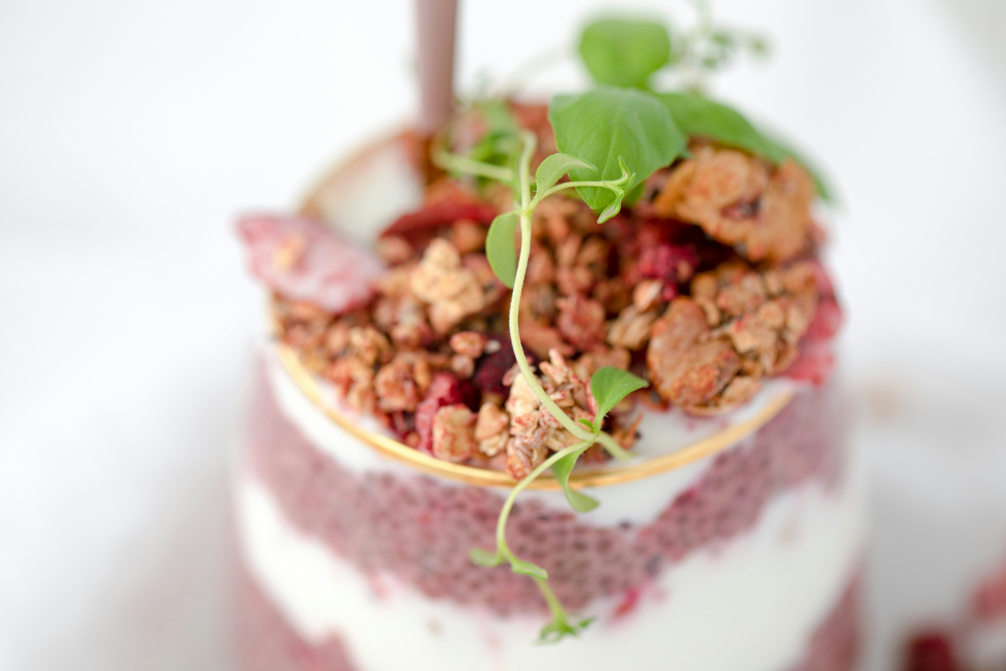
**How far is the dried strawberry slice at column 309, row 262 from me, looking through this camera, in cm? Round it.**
The distance from the camera to the dried strawberry slice at column 309, row 262 is 21 centimetres.

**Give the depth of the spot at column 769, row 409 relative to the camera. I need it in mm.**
The spot at column 769, row 409 appears at a camera distance of 201 millimetres.

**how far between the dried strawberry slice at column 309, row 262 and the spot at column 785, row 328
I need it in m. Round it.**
A string stretched from the dried strawberry slice at column 309, row 262 to the spot at column 785, row 328 would measure 0.07 metres.

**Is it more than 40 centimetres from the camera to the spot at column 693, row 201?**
no

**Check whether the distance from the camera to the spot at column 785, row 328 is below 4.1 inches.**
no

